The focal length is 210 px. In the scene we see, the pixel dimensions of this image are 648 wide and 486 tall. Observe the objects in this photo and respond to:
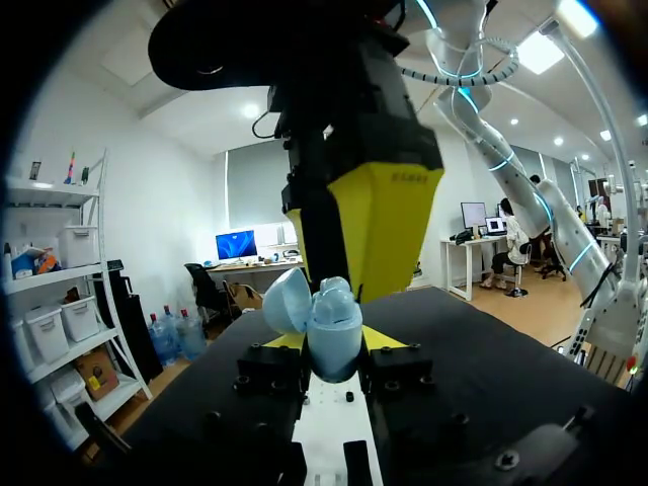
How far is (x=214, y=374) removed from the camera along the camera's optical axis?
30.3 centimetres

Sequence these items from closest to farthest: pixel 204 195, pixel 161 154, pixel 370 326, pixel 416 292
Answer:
pixel 370 326 → pixel 416 292 → pixel 161 154 → pixel 204 195

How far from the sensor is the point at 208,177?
2758 mm

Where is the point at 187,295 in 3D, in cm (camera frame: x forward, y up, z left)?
(210.5, -58.3, 177.5)

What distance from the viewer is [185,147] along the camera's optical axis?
2157mm

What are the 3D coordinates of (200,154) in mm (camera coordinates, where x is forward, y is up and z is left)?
(2537, 1398, 2002)

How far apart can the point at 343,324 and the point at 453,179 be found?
308.0 cm

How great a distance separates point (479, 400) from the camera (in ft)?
0.558

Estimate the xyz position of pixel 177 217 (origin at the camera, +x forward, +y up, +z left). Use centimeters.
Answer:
(207.5, 36.6, 190.3)

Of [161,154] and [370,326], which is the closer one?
[370,326]

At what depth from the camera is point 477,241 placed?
6.333 ft

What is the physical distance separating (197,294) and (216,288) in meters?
0.341

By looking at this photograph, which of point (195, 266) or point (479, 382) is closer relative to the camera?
point (479, 382)

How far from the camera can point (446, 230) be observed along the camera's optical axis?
252.5cm

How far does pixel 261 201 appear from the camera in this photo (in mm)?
2842

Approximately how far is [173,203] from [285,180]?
1.547 m

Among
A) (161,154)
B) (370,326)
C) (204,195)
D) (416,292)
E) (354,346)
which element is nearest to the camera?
(354,346)

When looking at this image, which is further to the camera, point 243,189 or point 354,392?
point 243,189

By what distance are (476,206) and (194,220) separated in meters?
3.753

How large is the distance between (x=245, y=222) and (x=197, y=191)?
33.90 inches

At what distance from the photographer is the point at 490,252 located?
97.12 inches

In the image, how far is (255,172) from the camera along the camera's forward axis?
282.9cm

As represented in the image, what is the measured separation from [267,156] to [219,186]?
35.10 inches
